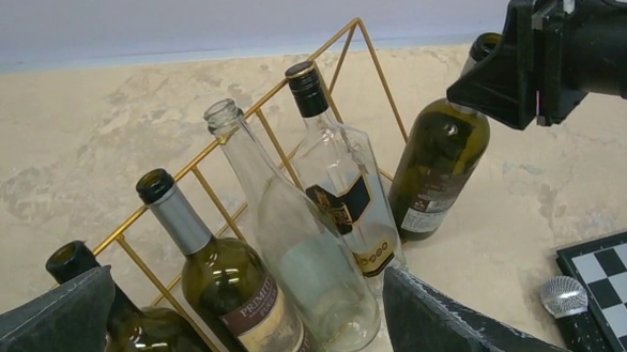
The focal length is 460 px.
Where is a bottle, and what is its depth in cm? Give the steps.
Position in the image: (438, 168)
Opposite edges: (402, 157), (462, 187)
Size in the image = √((462 − 402)² + (187 − 157)²) = 67 px
Physical size ≈ 6.9 cm
Distance from the camera = focal length × physical size ÷ size in the image = 460 × 6.9 ÷ 67 = 47.4 cm
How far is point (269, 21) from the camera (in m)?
0.717
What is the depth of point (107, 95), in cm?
66.1
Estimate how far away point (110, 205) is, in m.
0.584
